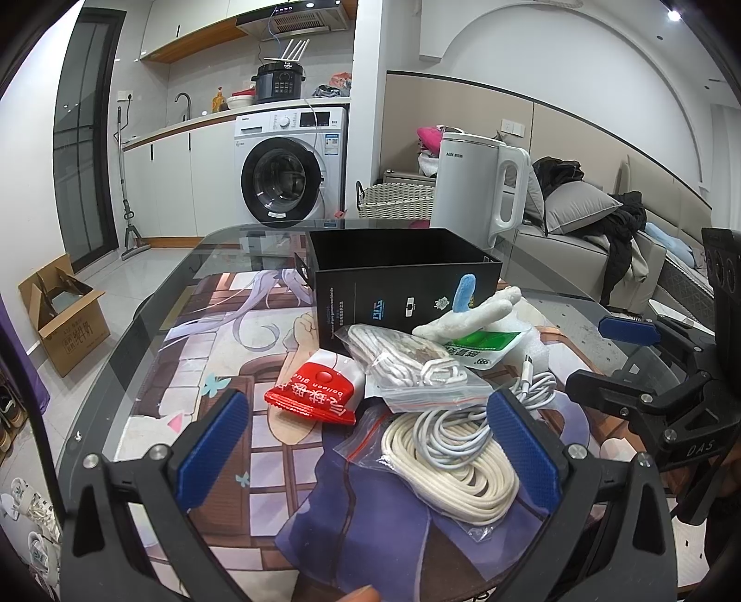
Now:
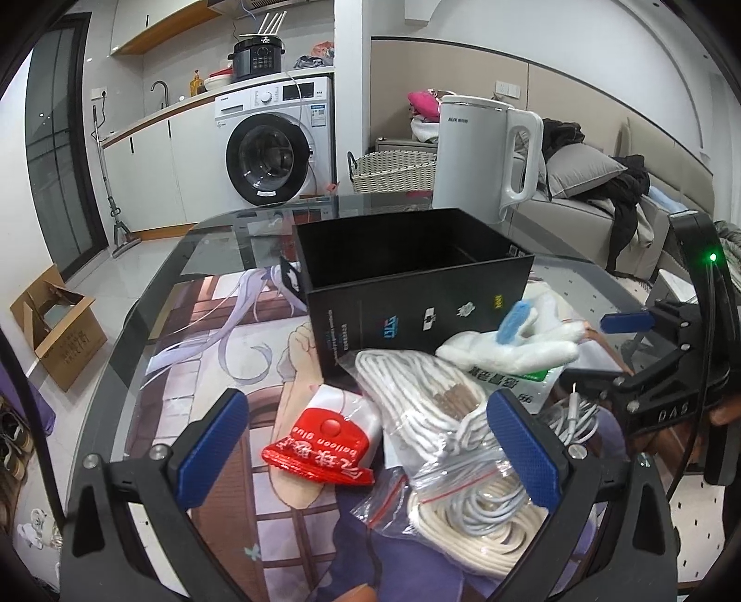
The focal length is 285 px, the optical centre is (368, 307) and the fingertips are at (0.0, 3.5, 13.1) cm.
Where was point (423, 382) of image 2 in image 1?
[400, 347]
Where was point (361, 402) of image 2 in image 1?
[350, 362]
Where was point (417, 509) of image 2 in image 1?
[390, 444]
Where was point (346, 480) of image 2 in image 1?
[332, 417]
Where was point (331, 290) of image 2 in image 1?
[334, 271]
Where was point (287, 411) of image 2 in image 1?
[289, 371]
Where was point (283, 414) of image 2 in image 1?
[285, 374]
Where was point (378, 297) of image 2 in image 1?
[370, 282]
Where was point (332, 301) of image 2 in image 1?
[334, 282]
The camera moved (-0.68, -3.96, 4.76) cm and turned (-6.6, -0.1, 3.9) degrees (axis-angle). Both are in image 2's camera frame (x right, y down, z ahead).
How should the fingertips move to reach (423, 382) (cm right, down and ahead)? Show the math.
Match in image 1: (400, 347)
Lens distortion: small
Corrected for the turn = (400, 347) rotated by (6.6, 0.1, -3.9) degrees = (402, 312)
Shift in y = 312 - 382 = -70 px
Pixels from centre = 312 - 307 = 5 px
Depth = (focal length * move down - pixels from centre * move ahead) / shift = (285 * (-3.96) - 5 * 4.76) / (-70) = (-1128.6 - 23.8) / (-70) = -1152.4 / (-70) = 16.5 cm
Right of the camera ~ 3.3 cm
Down from the camera ~ 4.5 cm
From the fingertips = (right, down, depth) - fingertips = (3.3, 4.5, 16.5) - (0.0, 3.5, 13.1) = (3.3, 1.0, 3.4) cm
If I closed now, would that point be between the fingertips? no
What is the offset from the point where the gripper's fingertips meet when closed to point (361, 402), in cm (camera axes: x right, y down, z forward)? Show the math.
Match in image 1: (350, 362)
Lens distortion: small
Corrected for the turn = (350, 362) rotated by (6.6, 0.1, -3.9) degrees = (353, 330)
Shift in y = 330 - 402 = -72 px
Pixels from centre = 330 - 307 = 23 px
Depth = (focal length * move down - pixels from centre * move ahead) / shift = (285 * (-3.96) - 23 * 4.76) / (-72) = (-1128.6 - 109.48) / (-72) = -1238.08 / (-72) = 17.2 cm
Right of the camera ~ -0.5 cm
Down from the camera ~ 6.0 cm
From the fingertips = (right, down, depth) - fingertips = (-0.5, 6.0, 17.2) - (0.0, 3.5, 13.1) = (-0.5, 2.5, 4.1) cm
If I closed now, would that point be between the fingertips? no
